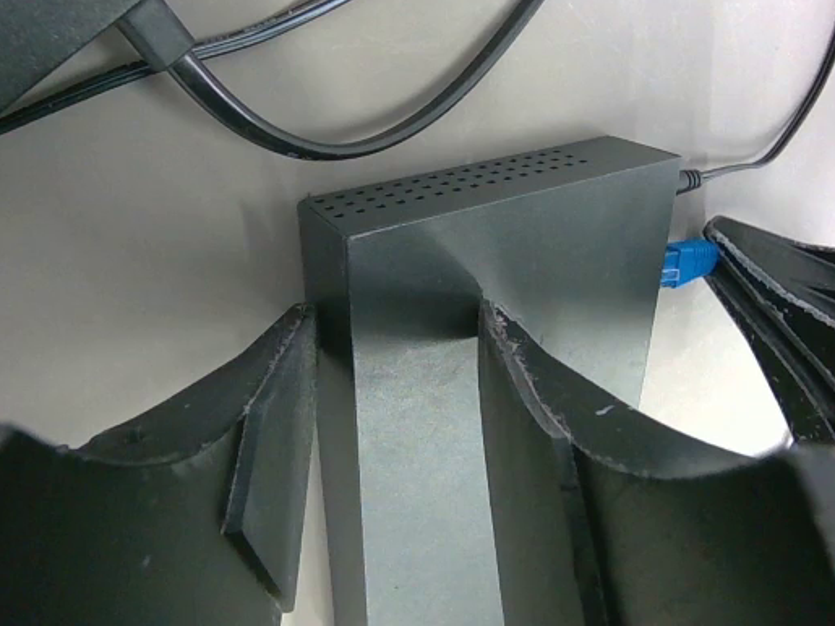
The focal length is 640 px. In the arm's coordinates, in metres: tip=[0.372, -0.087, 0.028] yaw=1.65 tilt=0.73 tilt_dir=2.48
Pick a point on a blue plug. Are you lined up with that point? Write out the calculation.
Blue plug: pixel (689, 260)
Where the gripper would land if it went straight down: (398, 319)
Gap right in the image ≈ 0.111 m
Gap up in the image ≈ -0.009 m, ignoring height (the point only appears above the landing spot because of the viewpoint)
Image right, in the arm's axes = (cos(yaw), sin(yaw)) = (cos(1.65), sin(1.65)) = (-0.079, 0.997)
Image up, in the arm's axes = (-sin(yaw), cos(yaw)) = (-0.997, -0.079)
Move = gap right * image right + gap up * image up = 0.111 * (-0.079, 0.997) + (-0.009) * (-0.997, -0.079) = (0.000, 0.111) m
Target = tip + move = (0.372, -0.087) + (0.000, 0.111) = (0.372, 0.024) m
Distance to move = sqrt(0.000^2 + 0.111^2) = 0.111 m
Lined up (within 0.02 m)? 0.111 >= 0.02, so no
